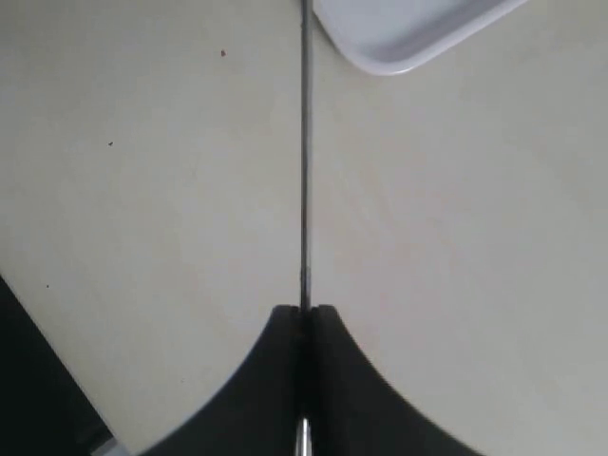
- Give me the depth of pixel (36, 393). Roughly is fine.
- 10 inches
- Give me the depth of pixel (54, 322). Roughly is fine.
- 10 inches
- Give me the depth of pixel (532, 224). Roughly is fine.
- 10 inches
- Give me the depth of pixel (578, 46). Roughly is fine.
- 10 inches
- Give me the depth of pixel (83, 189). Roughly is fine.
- 10 inches
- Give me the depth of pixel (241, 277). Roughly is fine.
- 10 inches
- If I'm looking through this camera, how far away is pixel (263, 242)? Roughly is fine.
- 10 inches
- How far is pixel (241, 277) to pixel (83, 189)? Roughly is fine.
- 4 inches
